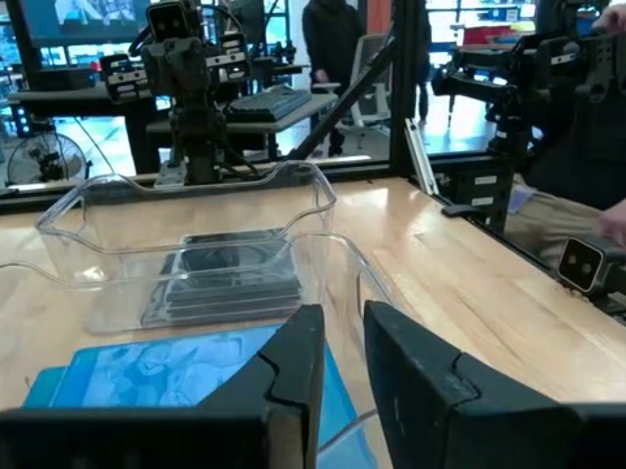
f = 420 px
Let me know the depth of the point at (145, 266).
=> about 0.451m
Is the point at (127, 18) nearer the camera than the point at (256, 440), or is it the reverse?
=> the point at (256, 440)
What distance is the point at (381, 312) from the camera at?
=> about 0.097m
